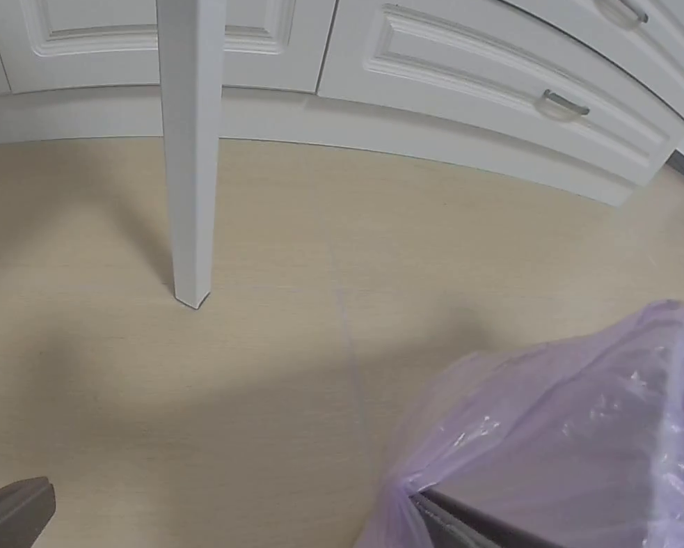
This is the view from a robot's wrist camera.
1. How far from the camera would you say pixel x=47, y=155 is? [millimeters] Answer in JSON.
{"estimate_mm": 371}
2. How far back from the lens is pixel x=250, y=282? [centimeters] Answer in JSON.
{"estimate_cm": 35.1}
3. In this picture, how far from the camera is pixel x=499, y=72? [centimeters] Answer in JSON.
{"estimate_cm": 48.9}
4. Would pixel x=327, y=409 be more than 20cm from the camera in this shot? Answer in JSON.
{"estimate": true}
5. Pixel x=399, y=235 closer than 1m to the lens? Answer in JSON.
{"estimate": true}
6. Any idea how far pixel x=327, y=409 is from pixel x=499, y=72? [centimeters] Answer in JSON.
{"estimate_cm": 50.0}
